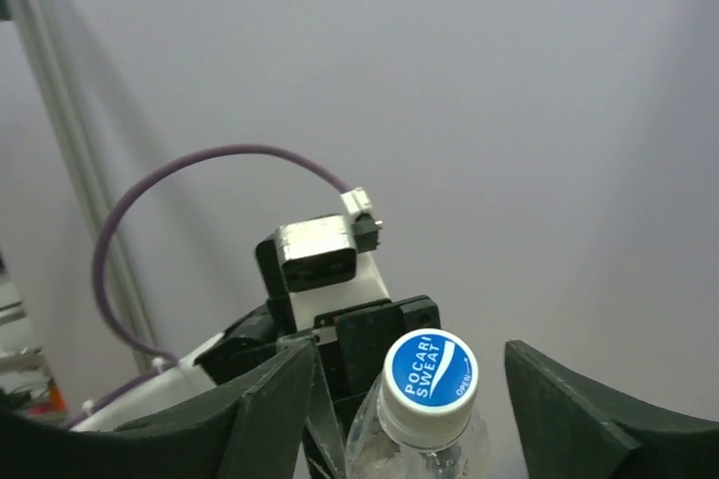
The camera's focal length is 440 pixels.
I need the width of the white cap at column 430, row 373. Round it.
3 centimeters
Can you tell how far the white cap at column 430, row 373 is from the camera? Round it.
13 centimeters
